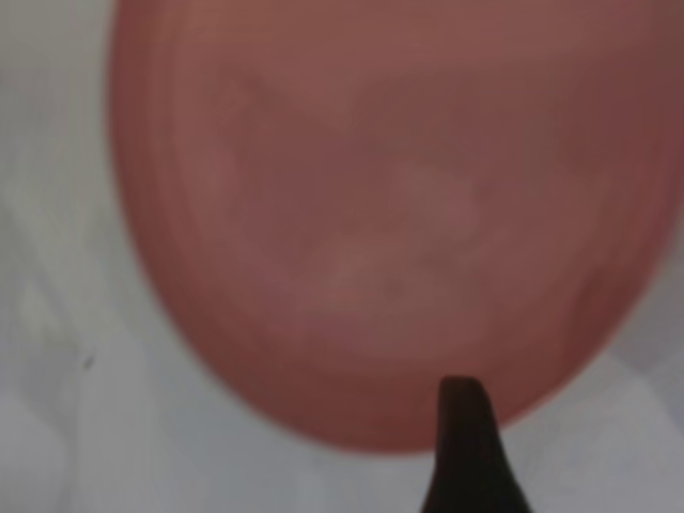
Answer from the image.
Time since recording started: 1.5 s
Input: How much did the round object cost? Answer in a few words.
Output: Can't tell from the photo.
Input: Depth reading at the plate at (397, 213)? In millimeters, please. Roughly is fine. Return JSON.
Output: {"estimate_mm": 210}
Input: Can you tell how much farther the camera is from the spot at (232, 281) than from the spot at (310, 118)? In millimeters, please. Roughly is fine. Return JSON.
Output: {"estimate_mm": 33}
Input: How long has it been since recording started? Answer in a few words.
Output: 1.5 s
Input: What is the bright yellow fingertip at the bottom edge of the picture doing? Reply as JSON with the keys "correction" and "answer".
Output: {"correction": "The fingertip at the bottom edge is black, not bright yellow.", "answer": "It is pointing up into view, overlapping the rim of the round object."}
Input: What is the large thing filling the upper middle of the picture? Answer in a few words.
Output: A reddish-pink round plate or dish.
